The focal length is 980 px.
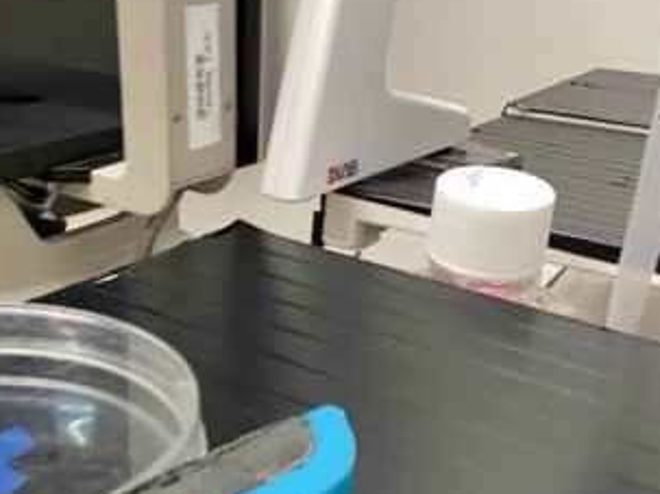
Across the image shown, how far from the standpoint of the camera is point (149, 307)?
0.793 feet

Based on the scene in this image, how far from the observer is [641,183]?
27.1 cm

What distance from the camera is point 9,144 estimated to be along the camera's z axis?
0.306 meters

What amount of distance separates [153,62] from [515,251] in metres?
0.121

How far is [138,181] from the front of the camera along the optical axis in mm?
311

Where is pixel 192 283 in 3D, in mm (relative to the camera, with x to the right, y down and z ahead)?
(-36, 10, 260)

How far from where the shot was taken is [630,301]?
0.895ft

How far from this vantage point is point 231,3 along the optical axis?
32.1 cm

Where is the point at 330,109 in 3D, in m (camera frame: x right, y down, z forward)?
(0.000, -0.045, 0.329)

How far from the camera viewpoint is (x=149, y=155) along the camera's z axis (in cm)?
30.7

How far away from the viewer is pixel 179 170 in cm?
31.1

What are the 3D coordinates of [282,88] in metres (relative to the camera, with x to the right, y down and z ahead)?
(-0.016, -0.052, 0.326)

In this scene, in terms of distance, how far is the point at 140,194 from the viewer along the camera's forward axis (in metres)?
0.312
